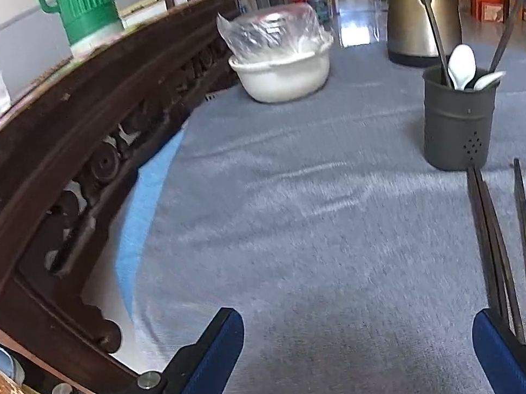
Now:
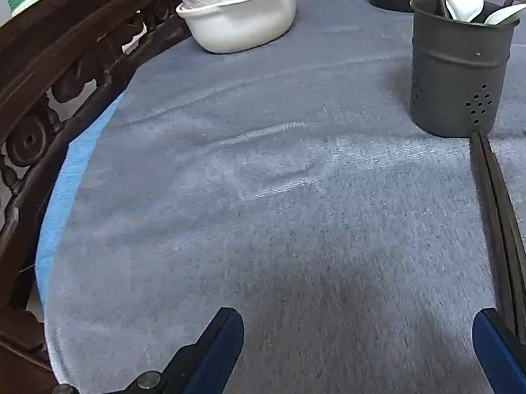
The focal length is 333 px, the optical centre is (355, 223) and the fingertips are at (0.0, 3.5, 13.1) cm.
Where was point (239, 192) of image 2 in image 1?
[301, 210]
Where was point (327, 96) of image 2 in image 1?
[361, 142]
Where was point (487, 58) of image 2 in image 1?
[476, 113]
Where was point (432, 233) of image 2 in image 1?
[440, 236]
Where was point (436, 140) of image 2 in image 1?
[443, 173]
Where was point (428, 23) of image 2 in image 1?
[434, 90]
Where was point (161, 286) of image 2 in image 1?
[245, 273]
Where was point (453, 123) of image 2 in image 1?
[454, 161]
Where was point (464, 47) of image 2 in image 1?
[459, 106]
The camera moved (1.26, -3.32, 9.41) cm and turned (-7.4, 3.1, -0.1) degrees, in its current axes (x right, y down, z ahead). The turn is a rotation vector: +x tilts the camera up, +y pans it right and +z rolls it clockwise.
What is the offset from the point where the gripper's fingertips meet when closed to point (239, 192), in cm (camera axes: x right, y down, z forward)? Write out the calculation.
In image 1: (301, 210)
Lens distortion: too large to triangulate
Estimated depth ≈ 23.3 cm
Right of the camera ≈ -8.5 cm
Down from the camera ≈ -2.3 cm
From the fingertips = (right, down, depth) − fingertips = (-8.5, -2.3, 23.3) − (0.0, 3.5, 13.1) = (-8.5, -5.8, 10.2) cm
Is that point where the fingertips would close? no
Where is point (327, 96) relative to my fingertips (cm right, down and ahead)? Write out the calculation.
In image 1: (361, 142)
Lens distortion: too large to triangulate
Estimated depth ≈ 30.2 cm
Right of the camera ≈ -2.6 cm
Down from the camera ≈ -12.2 cm
From the fingertips = (right, down, depth) − fingertips = (-2.6, -12.2, 30.2) − (0.0, 3.5, 13.1) = (-2.6, -15.7, 17.1) cm
Is that point where the fingertips would close? no
